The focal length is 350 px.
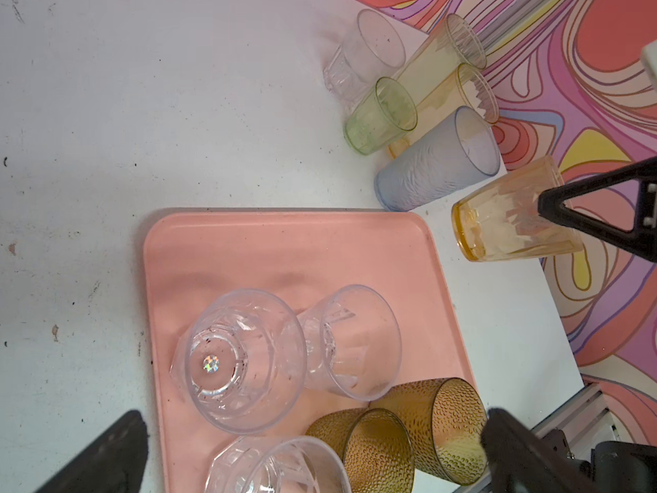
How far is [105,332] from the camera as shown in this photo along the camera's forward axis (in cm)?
25.4

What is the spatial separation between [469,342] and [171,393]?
1.313ft

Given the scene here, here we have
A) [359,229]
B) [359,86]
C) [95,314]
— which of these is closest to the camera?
[95,314]

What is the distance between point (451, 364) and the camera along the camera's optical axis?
0.464 meters

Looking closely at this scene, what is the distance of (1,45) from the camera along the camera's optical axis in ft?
0.871

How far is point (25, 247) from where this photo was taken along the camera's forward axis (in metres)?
0.240

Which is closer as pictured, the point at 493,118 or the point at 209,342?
the point at 209,342

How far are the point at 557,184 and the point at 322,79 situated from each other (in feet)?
1.088

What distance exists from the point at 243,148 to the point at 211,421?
0.265m

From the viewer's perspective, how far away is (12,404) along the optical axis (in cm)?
21.5

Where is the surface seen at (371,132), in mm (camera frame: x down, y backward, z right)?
(-137, -442, 54)

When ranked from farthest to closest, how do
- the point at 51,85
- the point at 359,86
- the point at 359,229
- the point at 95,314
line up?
1. the point at 359,86
2. the point at 359,229
3. the point at 51,85
4. the point at 95,314

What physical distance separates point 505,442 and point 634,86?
796 millimetres

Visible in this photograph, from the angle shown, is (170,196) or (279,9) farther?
(279,9)

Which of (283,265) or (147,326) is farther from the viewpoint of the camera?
(283,265)

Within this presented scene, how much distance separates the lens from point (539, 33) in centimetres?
74.6

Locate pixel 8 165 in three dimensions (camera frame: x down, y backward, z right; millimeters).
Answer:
(-56, -247, -240)

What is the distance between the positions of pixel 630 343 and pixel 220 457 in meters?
0.729

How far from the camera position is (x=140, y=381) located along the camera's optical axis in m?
0.259

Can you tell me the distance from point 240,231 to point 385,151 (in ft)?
0.918

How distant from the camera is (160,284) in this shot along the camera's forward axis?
284 millimetres

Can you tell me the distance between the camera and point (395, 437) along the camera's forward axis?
0.293m

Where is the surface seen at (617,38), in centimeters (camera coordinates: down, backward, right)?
(-35.6, -64.6, 52.6)
